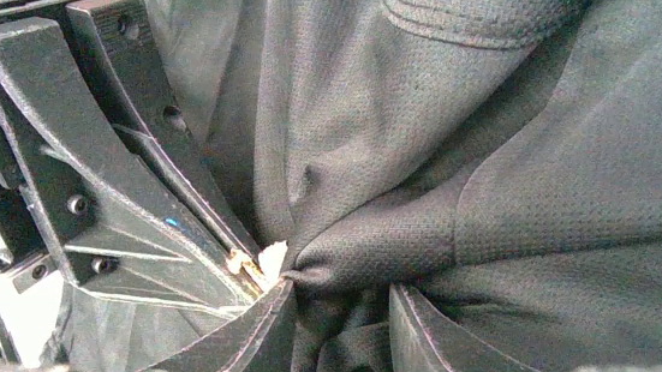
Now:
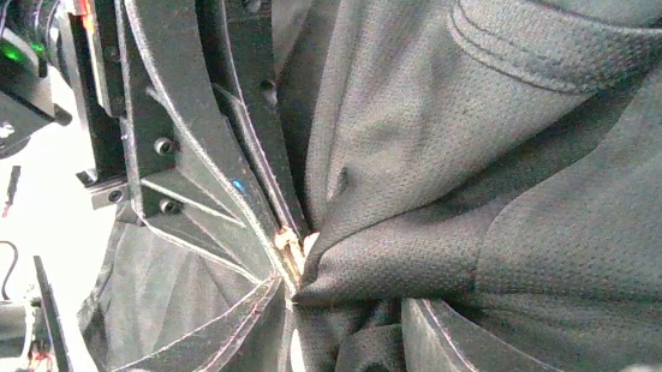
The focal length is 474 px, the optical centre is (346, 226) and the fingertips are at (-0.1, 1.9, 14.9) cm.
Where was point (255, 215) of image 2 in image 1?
[199, 247]
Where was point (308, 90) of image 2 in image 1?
[243, 107]
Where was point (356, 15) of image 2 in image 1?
[286, 20]
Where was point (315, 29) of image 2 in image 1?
[245, 44]
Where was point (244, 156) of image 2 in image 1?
[169, 190]
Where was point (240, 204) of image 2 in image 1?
[180, 241]
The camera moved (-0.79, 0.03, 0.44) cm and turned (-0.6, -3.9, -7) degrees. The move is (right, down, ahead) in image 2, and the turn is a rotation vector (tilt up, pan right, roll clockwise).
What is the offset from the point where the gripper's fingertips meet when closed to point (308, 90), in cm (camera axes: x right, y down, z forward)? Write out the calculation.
In image 1: (243, 107)
Lens distortion: small
Corrected for the turn = (243, 107) rotated by (0.6, 3.9, 7) degrees = (291, 93)
Parallax in x = 291 - 308 = -17 px
Pixels from centre = 291 - 346 = -55 px
Depth = (focal length * move right - pixels from centre * move ahead) / parallax = (474 * (-0.79) - (-55) * 0.44) / (-17) = (-374.46 - (-24.2)) / (-17) = -350.26 / (-17) = 20.6 cm
Right of the camera = (x - centre x) * depth / focal length = (308 - 346) * 20.6 / 474 = -1.7 cm
Down from the camera = (y - centre y) * depth / focal length = (90 - 226) * 20.6 / 474 = -5.9 cm
From the fingertips = (right, down, depth) - fingertips = (-1.7, -5.9, 20.6) - (-0.1, 1.9, 14.9) = (-1.6, -7.8, 5.7) cm
Is that point where the fingertips would close? no
